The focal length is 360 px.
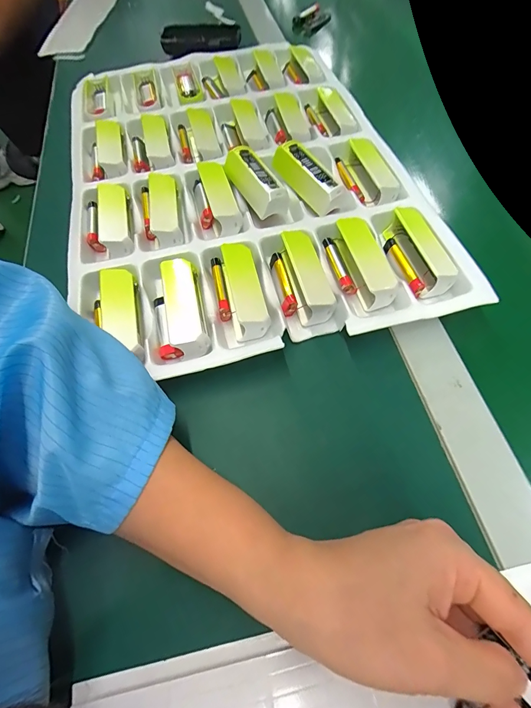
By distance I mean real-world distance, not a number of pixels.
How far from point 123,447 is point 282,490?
11.3 cm

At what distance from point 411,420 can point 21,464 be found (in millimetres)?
231

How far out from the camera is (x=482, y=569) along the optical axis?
5.88 inches

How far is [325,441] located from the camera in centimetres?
24.9

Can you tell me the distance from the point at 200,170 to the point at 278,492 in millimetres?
298

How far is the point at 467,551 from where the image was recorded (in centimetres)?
15.2

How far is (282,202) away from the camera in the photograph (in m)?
0.317

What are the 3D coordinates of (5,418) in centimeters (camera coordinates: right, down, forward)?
(-12.5, 3.1, 17.3)

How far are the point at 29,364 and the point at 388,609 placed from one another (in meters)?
0.184

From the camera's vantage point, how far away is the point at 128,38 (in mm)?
636

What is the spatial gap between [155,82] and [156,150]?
0.446ft

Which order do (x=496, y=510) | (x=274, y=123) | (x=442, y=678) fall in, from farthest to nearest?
1. (x=274, y=123)
2. (x=496, y=510)
3. (x=442, y=678)

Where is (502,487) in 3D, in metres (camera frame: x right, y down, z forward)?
(0.148, 0.083, 0.223)

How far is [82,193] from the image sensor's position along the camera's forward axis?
0.341 metres

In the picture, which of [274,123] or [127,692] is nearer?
[127,692]

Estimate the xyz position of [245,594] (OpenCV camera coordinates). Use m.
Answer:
(-0.008, 0.100, 0.149)

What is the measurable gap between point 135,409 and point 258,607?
10.9 centimetres

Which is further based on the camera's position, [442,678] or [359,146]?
[359,146]

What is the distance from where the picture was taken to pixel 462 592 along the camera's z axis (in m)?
0.148

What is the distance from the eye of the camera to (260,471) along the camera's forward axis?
0.808 ft

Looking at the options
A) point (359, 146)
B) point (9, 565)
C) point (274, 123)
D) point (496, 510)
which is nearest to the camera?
point (9, 565)

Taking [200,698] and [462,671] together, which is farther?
[200,698]

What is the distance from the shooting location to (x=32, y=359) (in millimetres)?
166
